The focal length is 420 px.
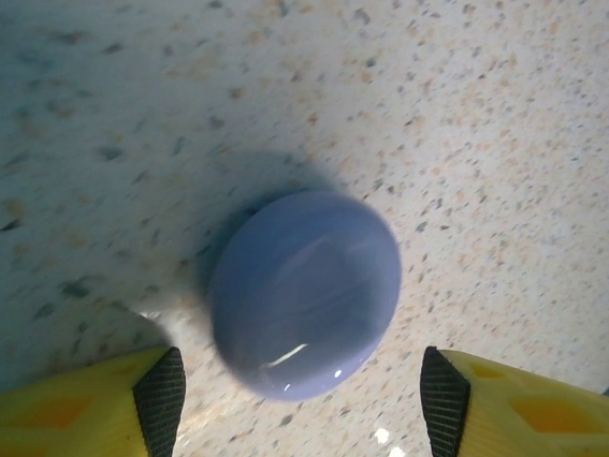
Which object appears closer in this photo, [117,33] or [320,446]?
[117,33]

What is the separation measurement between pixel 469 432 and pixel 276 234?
0.05m

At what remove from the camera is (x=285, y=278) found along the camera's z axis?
8.1cm

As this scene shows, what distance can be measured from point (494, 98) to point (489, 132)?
1.1 centimetres

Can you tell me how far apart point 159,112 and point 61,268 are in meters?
0.03

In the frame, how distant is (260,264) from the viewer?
8.1cm

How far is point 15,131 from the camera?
65mm

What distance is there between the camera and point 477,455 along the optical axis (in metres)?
0.07

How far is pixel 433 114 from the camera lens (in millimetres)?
119

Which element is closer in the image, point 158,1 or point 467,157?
point 158,1

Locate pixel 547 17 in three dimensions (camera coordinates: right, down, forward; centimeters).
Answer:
(8.1, -7.0, 13.7)

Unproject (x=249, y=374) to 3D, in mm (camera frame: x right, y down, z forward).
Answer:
(-11, 29, 84)

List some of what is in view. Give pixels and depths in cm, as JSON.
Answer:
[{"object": "smooth round lavender-blue disc", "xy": [305, 293], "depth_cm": 8.4}]

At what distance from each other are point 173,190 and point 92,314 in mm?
29

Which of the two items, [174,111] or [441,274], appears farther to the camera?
[441,274]

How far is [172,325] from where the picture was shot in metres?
0.09

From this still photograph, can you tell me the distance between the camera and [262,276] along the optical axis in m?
0.08

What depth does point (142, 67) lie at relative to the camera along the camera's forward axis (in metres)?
0.07
